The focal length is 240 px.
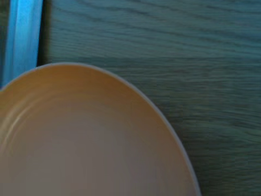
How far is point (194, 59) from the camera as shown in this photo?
190 mm

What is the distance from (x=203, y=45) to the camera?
189 mm

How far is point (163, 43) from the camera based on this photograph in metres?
0.197

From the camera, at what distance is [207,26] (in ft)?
0.619

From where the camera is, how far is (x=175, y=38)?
0.195m

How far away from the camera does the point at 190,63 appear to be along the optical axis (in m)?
0.191

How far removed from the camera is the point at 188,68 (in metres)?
0.191

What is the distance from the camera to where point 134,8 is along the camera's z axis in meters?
0.205

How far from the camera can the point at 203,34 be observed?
18.9 centimetres
